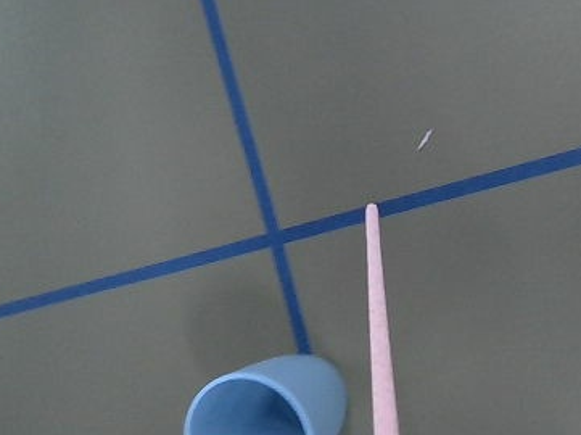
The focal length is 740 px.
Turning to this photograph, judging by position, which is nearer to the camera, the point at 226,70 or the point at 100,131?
the point at 226,70

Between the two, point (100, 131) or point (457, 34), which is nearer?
point (457, 34)

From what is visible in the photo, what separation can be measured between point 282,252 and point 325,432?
13.5 cm

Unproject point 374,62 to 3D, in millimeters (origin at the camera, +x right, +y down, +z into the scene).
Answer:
(55, -102, 488)

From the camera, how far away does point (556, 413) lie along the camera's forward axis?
17.86 inches

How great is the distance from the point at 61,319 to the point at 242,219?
0.17 m

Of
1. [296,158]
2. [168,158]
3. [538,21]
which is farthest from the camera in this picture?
[168,158]

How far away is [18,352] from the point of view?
0.61m

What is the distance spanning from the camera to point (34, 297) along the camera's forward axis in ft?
1.97

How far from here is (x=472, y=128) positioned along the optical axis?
1.529ft

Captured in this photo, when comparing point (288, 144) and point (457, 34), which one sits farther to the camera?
point (288, 144)

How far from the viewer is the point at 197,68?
53.7 centimetres

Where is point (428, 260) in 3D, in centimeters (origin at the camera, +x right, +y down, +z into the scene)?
(9.0, 2.8, 48.0)

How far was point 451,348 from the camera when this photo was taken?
47.7 centimetres

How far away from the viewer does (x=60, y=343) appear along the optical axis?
59.4cm

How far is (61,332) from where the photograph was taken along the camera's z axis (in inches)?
23.34

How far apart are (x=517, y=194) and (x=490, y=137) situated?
0.04m

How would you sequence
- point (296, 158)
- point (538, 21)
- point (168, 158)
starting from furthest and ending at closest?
point (168, 158)
point (296, 158)
point (538, 21)

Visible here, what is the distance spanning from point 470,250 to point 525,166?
63mm

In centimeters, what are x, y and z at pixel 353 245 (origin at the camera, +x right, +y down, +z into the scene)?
(4.2, 1.9, 50.0)

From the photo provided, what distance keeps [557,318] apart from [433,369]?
0.09 m

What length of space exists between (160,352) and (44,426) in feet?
0.42

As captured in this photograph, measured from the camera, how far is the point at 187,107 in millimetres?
542
